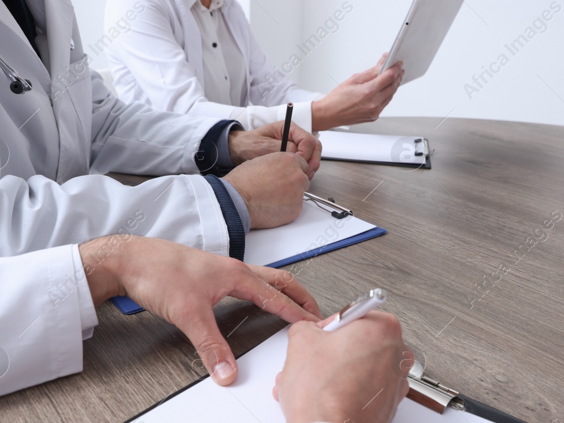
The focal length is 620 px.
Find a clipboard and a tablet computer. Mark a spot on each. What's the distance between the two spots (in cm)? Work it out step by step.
Clipboard: at (376, 149), depth: about 112.4 cm
Tablet computer: at (424, 31), depth: about 107.8 cm
Gap across the image: about 21.2 cm
Depth gap = 112.4 - 107.8 = 4.6 cm
Straight-line distance = sqrt(gap across the image^2 + depth gap^2) = sqrt(21.2^2 + 4.6^2) = 21.7 cm
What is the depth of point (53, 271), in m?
0.526
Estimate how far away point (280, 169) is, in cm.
80.6
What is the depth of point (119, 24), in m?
1.346
